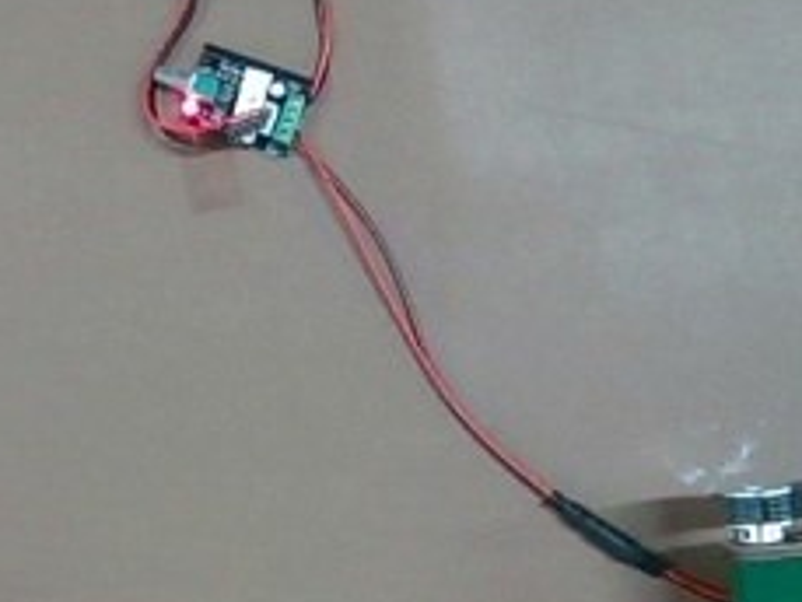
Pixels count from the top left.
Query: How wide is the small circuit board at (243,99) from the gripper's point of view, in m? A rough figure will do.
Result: Around 0.03 metres across.
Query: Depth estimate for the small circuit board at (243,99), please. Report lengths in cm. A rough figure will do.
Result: It's about 57 centimetres away.
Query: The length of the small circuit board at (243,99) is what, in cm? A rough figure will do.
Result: Probably 5 centimetres.
